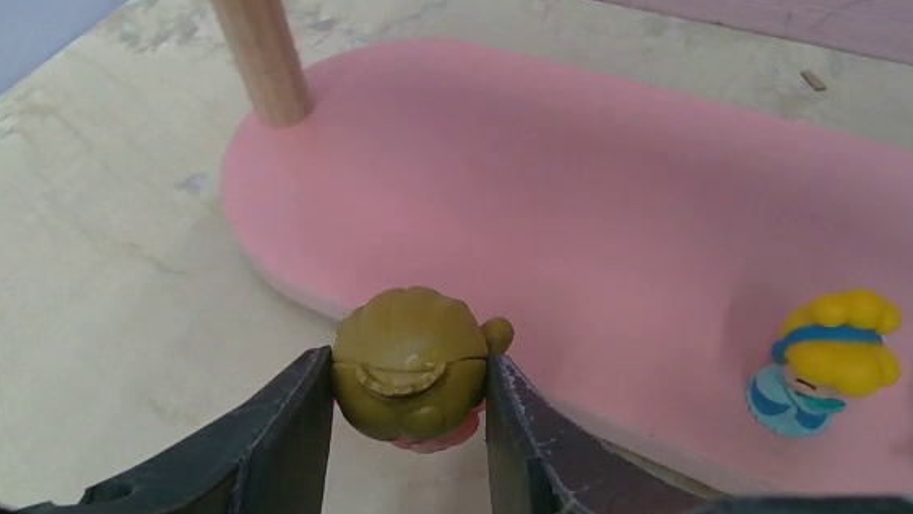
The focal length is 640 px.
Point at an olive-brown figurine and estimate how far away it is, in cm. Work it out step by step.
Position in the image: (410, 350)
Opposite edges: (381, 440), (441, 295)
Apparent size = √((441 − 381)² + (440 − 295)²) = 157 px
Actual size ≈ 3.4 cm
Depth = focal length × actual size / apparent size = 640 × 3.4 / 157 = 13.9 cm
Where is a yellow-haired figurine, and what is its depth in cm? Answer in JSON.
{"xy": [832, 358], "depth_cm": 17.2}
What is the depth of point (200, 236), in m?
0.32
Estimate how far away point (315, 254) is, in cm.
26.9
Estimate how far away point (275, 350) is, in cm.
27.4
